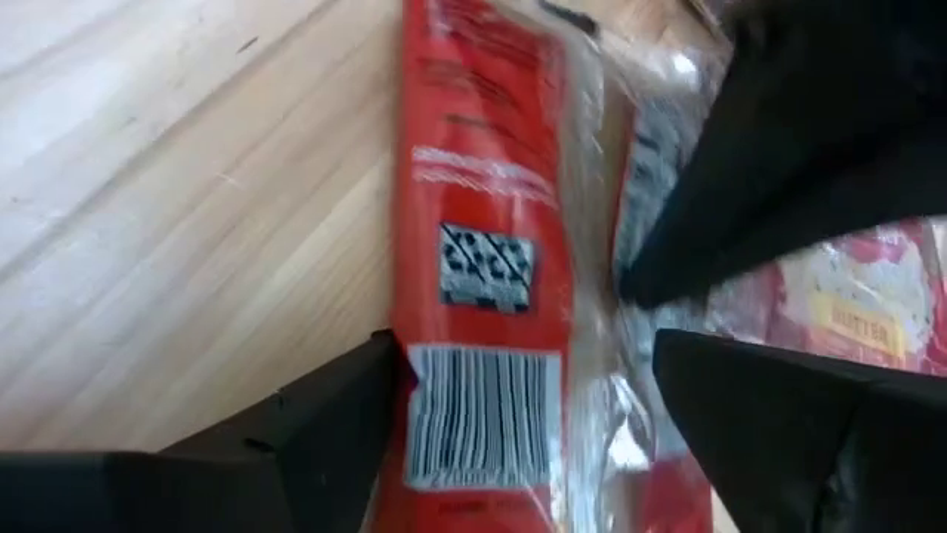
| Image-frame vertical shift to point the jaws at the barcode-up popcorn bag at (481, 280) | Up. |
| the barcode-up popcorn bag at (481, 280) offset left or right of the jaws | Left 0.4 inches. |
